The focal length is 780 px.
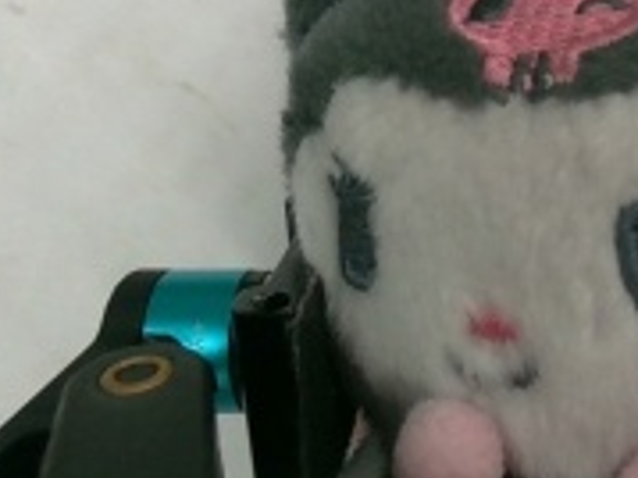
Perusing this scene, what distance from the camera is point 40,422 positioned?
0.246ft

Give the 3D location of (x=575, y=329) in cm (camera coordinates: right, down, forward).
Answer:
(1.7, 0.6, 4.9)

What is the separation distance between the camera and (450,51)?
5.4cm

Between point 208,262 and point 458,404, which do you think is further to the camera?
point 208,262

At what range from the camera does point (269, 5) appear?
144 millimetres

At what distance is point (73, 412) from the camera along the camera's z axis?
6.7 cm

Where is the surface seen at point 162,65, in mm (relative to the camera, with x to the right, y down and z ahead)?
(-28, -32, 149)

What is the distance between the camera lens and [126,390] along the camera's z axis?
0.07 meters

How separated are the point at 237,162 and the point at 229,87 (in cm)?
1.4

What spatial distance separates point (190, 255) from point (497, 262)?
0.315 ft

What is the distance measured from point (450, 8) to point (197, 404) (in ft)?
0.12

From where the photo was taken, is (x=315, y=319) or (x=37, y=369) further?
(x=37, y=369)

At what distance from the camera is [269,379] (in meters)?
0.07

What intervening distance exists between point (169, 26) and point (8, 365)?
2.61 inches

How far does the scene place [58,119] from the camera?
15.5 cm

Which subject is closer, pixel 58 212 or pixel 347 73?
pixel 347 73

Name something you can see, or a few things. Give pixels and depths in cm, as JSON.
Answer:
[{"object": "small plush doll", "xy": [579, 219], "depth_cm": 4.8}]

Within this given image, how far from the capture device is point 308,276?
2.72 inches
